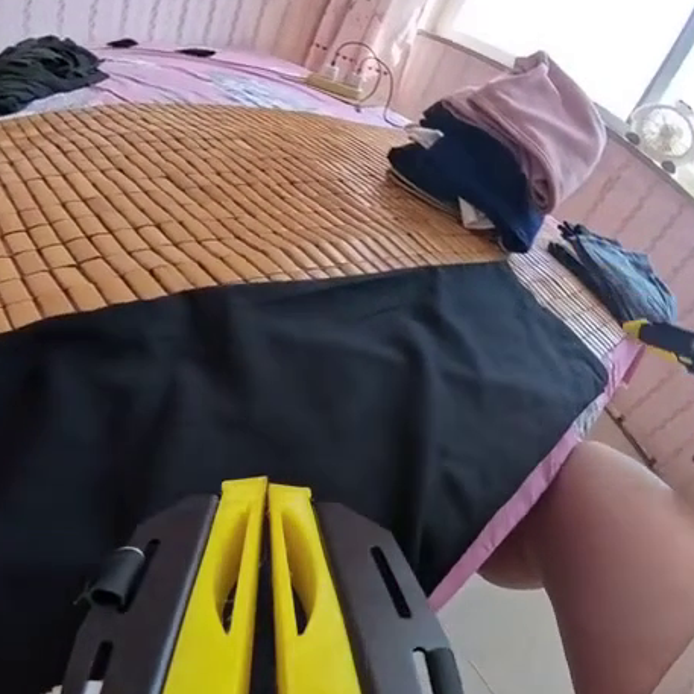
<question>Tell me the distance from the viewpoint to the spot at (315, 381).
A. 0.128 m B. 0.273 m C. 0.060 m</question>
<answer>B. 0.273 m</answer>
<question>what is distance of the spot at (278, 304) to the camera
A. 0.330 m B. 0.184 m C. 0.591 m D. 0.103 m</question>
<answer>A. 0.330 m</answer>
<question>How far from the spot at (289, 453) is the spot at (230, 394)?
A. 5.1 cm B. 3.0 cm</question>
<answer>A. 5.1 cm</answer>
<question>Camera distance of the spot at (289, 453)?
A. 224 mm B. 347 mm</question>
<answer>A. 224 mm</answer>
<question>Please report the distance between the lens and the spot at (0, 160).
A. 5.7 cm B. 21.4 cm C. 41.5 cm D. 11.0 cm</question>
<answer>C. 41.5 cm</answer>
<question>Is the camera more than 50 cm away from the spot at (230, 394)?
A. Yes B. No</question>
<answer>B. No</answer>
